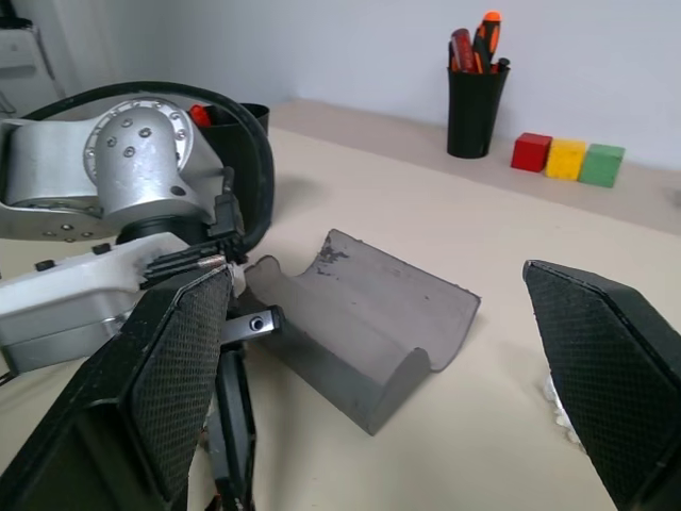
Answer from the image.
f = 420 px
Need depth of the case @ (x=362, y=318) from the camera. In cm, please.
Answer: 30.4
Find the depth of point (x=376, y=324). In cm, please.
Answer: 29.9
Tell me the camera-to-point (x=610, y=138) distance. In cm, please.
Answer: 57.4
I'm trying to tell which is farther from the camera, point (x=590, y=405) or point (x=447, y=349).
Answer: point (x=447, y=349)
